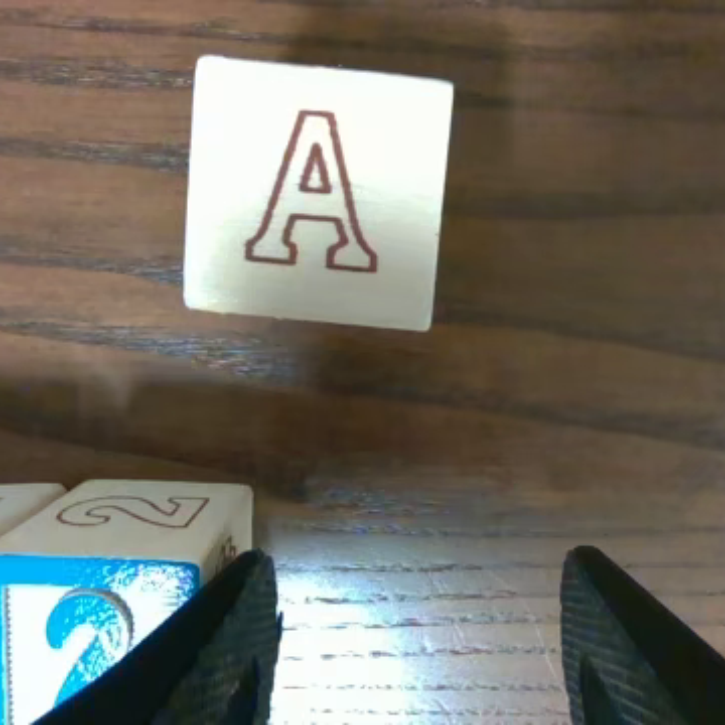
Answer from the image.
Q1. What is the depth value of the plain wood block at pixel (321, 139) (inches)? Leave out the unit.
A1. 3.0

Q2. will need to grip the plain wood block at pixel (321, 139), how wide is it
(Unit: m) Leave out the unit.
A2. 0.029

